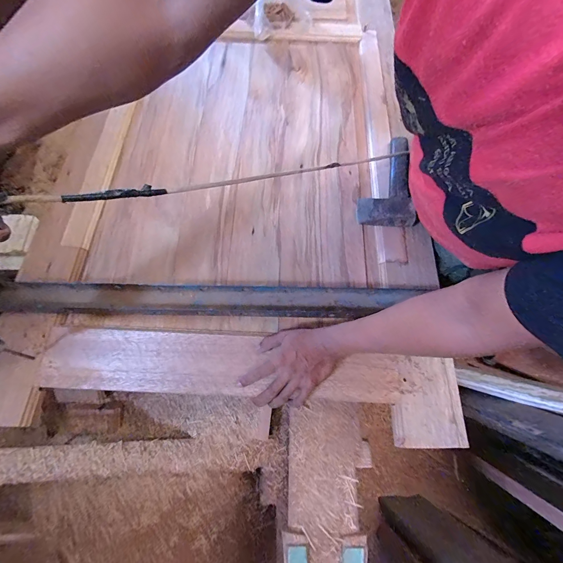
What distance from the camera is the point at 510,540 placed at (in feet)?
2.498

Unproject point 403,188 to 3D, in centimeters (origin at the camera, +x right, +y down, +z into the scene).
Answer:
(26.6, -20.3, 64.1)

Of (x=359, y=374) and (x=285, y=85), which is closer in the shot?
(x=359, y=374)

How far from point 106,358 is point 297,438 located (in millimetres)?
385

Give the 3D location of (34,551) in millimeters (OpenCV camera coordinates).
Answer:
(-687, 750, 816)

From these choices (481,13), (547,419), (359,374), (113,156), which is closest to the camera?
(481,13)

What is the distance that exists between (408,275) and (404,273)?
1.1 centimetres

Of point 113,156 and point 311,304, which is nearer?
point 311,304

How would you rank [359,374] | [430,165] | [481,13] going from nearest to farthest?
[481,13] → [430,165] → [359,374]

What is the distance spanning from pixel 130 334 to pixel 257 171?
17.81 inches

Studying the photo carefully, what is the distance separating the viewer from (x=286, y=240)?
63.1cm

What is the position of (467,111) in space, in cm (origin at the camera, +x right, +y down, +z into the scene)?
(14.0, -12.8, 22.1)

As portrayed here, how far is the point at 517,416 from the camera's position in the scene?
0.876 meters

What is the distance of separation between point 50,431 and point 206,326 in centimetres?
58.1

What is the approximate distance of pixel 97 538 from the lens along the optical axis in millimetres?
634

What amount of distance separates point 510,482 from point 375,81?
1.236 meters

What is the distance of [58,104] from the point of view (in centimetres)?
25.4

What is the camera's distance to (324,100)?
0.814 metres

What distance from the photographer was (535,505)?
780 millimetres

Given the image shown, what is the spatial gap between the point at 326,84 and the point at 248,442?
0.953m

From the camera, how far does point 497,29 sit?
6.70 inches

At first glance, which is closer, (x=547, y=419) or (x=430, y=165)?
(x=430, y=165)

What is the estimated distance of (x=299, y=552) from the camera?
503mm
